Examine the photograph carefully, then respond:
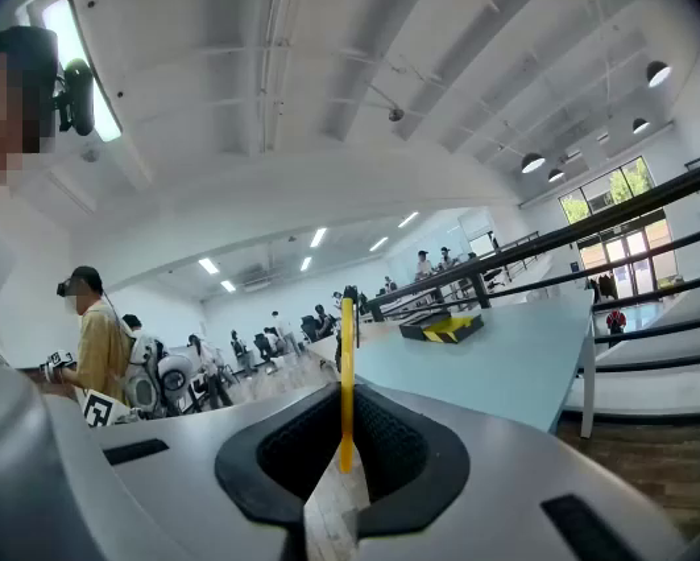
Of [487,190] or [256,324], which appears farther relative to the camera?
[256,324]

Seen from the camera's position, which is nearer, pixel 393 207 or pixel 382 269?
pixel 393 207

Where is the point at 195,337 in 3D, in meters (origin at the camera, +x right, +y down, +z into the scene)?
(-2.769, 1.007, 2.960)

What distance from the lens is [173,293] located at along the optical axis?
4136mm

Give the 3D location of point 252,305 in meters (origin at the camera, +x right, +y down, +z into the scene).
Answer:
(-2.917, 0.743, 5.562)

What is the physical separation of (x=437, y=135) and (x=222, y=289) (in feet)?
22.546

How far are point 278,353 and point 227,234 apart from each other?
438.3cm

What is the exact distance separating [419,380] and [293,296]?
566.8cm

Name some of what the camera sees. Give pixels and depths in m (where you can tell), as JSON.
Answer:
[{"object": "stick", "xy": [348, 374], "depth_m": 0.105}, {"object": "box", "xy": [448, 329]}]

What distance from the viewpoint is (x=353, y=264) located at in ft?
20.161

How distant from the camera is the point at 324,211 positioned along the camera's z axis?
2.528 m

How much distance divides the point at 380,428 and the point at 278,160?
309.2 cm

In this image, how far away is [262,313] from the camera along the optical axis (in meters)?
5.598

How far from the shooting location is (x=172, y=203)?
182.6 centimetres

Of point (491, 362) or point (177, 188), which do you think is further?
point (177, 188)

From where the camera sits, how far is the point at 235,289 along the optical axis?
545.4 centimetres

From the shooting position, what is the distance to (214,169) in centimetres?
209.0

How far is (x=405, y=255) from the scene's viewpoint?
570.9 cm
